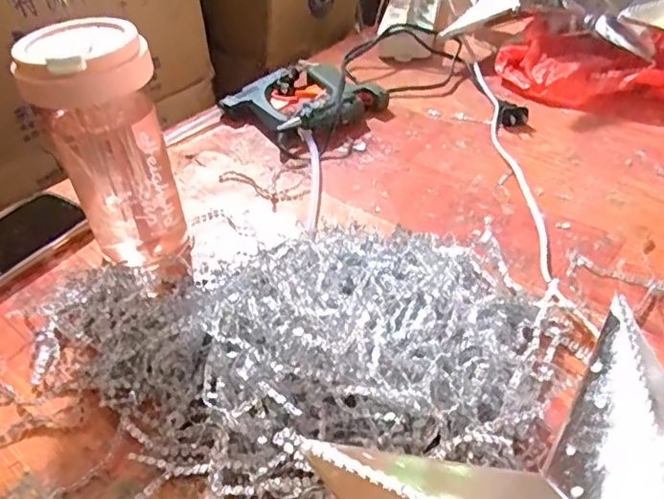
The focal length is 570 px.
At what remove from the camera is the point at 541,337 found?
35.6 centimetres

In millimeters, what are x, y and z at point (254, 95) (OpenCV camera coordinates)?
(-88, -174, 643)

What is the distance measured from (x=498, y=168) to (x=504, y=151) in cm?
3.4

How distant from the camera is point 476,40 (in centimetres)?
77.3

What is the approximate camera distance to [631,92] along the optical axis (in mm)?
611

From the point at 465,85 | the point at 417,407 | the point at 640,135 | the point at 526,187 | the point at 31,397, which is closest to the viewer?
the point at 417,407

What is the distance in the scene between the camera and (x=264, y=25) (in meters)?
1.74

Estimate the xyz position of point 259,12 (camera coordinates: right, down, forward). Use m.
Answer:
(-0.219, -0.710, 1.713)

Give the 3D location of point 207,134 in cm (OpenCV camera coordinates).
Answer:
(-13.7, -12.6, 62.5)

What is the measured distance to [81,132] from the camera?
37.5cm

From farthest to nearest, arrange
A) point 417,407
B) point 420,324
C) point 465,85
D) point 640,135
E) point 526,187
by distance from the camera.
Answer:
1. point 465,85
2. point 640,135
3. point 526,187
4. point 420,324
5. point 417,407

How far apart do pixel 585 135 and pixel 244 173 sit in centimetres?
34.1

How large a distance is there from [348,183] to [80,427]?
0.30m

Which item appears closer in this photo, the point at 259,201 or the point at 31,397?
the point at 31,397

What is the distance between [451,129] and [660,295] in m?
0.28

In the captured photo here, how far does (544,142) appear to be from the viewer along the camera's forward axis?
56.5 centimetres

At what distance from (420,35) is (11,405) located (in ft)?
2.05

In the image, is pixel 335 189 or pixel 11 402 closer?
pixel 11 402

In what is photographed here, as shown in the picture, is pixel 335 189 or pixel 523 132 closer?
pixel 335 189

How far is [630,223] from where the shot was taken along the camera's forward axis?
1.504 feet

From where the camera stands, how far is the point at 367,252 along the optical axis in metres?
0.38

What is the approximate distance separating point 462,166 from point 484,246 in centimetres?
17.7

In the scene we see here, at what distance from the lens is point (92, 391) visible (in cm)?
34.9
